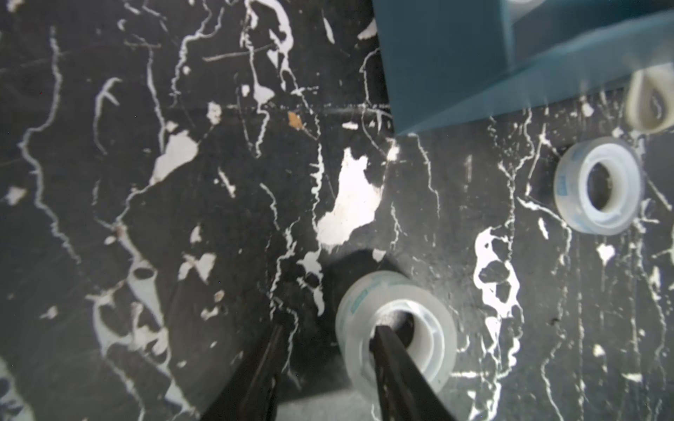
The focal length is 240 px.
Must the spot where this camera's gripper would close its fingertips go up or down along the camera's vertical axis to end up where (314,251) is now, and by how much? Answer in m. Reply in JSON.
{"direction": "up", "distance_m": 0.032}

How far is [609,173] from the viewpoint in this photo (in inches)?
5.00

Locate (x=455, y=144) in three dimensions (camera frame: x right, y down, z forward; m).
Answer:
(0.060, -0.027, 0.112)

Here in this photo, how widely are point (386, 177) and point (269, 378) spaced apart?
0.288 ft

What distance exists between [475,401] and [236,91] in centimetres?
17.5

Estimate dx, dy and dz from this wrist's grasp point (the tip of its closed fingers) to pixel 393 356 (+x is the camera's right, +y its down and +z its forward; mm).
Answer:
(20, -5, -20)

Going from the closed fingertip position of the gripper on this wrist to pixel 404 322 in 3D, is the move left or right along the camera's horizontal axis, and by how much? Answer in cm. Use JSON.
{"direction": "right", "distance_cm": 3.4}

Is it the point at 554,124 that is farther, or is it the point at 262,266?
the point at 554,124

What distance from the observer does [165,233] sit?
93 mm

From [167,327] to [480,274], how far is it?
141 mm

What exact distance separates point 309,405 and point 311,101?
0.124 metres

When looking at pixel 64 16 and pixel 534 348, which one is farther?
pixel 534 348

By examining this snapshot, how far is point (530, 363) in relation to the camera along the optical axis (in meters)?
0.121

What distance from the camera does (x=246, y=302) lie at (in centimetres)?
9.8

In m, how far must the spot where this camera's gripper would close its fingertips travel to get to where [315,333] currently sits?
0.010

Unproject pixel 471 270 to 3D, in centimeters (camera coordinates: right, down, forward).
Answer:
(6.9, 3.0, 11.5)

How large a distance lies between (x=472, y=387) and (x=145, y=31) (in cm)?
20.5

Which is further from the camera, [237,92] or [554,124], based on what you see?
[554,124]

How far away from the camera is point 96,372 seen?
0.090 m

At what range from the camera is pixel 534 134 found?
119mm

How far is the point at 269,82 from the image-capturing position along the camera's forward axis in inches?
3.87

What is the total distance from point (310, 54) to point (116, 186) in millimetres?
92

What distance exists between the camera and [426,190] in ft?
0.361

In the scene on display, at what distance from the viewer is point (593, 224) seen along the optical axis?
0.386 ft

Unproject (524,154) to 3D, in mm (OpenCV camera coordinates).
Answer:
(98, -24, 118)
